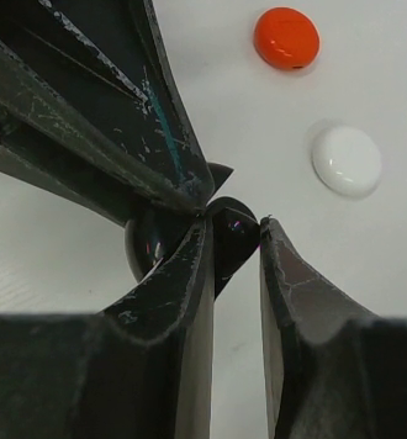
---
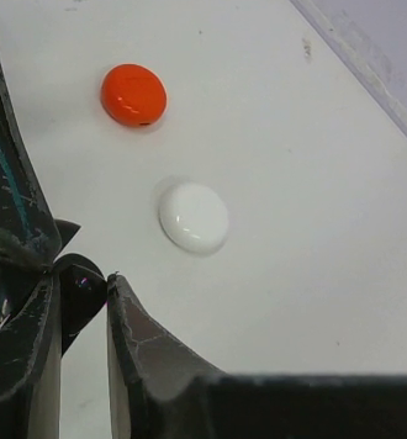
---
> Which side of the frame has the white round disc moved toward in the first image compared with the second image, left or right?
right
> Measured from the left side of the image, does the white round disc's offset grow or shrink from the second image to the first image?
grow
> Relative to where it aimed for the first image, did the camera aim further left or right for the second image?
right
